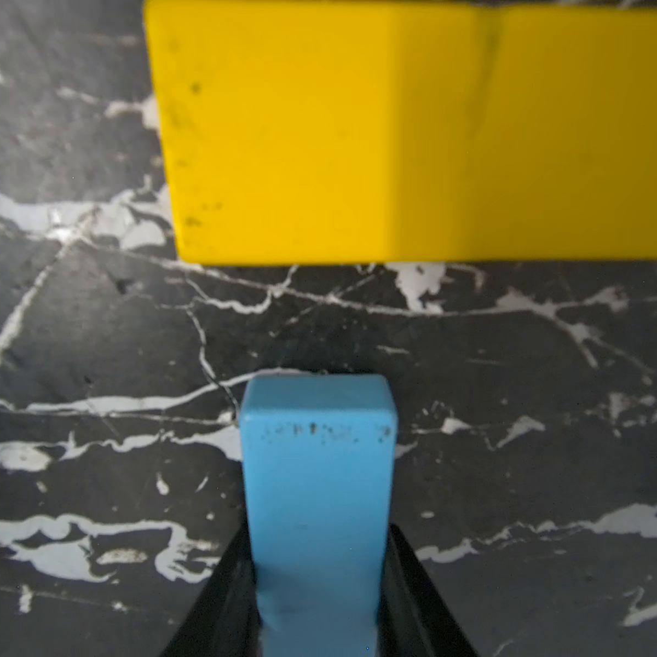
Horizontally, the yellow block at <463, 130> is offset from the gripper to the right.
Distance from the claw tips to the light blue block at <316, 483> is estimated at 4 cm.
